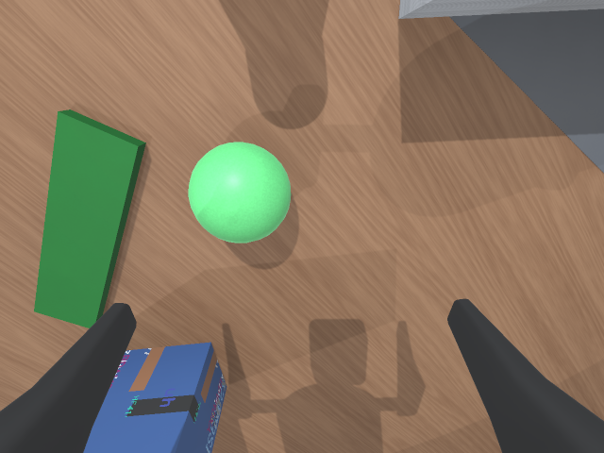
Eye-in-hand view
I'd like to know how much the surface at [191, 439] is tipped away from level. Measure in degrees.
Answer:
90
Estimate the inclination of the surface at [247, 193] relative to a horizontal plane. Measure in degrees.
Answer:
25
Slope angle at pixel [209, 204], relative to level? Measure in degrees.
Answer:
24
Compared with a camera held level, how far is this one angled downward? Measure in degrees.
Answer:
63
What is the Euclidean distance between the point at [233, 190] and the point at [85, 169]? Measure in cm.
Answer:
8.1
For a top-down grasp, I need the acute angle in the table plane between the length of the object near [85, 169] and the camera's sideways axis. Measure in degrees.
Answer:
64
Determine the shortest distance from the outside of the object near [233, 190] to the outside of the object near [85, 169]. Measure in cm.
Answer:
3.0
